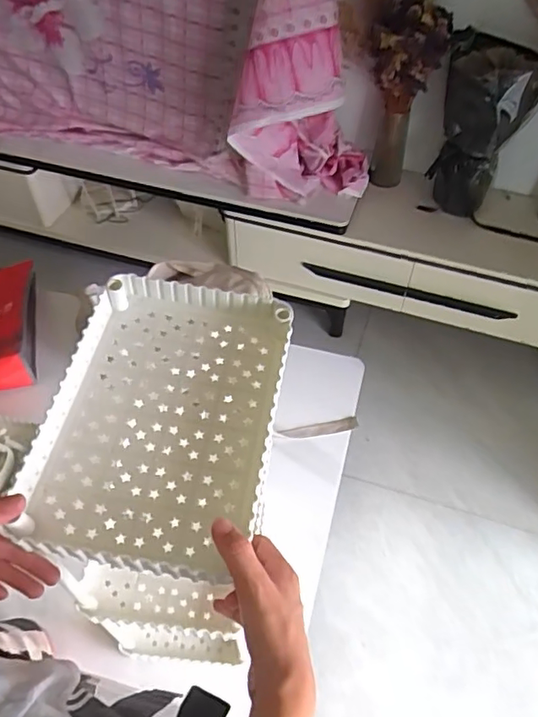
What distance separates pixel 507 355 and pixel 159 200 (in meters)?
1.282

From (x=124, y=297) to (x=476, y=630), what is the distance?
1115 mm

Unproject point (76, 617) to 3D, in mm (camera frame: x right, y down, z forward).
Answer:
(-298, 401, 848)

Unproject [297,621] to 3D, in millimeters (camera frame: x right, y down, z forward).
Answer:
(21, 190, 393)

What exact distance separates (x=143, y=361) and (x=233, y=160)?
110.9cm

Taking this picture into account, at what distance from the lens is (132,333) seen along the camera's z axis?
1.900 feet

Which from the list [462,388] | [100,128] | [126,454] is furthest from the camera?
[462,388]

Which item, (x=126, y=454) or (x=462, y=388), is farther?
(x=462, y=388)

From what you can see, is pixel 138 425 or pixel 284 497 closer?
pixel 138 425

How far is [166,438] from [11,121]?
5.348ft

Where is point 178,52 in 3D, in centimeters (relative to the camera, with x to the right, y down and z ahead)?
(-23.1, -78.3, 143.5)

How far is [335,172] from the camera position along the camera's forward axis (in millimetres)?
1537

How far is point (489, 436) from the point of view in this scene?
184.4 cm

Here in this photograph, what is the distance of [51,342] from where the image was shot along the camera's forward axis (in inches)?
50.02

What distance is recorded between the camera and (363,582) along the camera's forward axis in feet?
4.335

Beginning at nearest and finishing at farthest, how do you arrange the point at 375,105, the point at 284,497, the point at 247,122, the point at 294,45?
1. the point at 284,497
2. the point at 294,45
3. the point at 247,122
4. the point at 375,105

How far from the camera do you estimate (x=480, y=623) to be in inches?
48.52

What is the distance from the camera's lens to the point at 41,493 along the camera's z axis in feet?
1.546

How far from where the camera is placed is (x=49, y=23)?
1498mm

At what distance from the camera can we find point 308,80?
1264 mm

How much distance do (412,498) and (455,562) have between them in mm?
195

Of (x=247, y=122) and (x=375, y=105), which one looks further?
(x=375, y=105)

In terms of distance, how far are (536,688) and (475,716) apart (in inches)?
5.96
